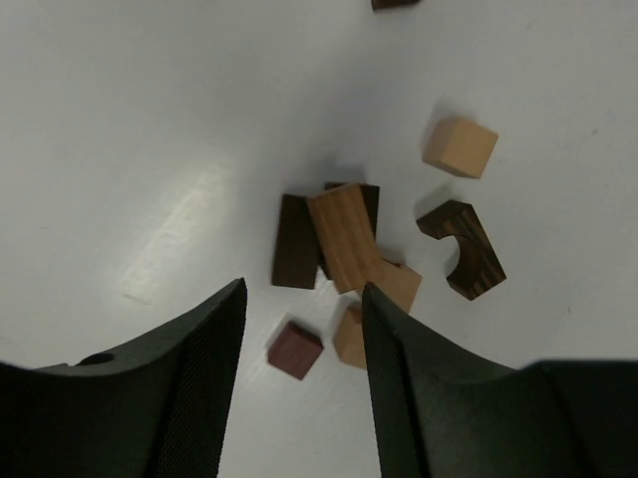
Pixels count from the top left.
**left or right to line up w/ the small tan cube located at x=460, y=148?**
Right, I think.

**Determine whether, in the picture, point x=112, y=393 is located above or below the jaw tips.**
Point x=112, y=393 appears below the jaw tips in the picture.

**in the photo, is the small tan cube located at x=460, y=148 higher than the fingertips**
Yes.

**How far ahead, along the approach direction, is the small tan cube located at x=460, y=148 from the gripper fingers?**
0.115m more.

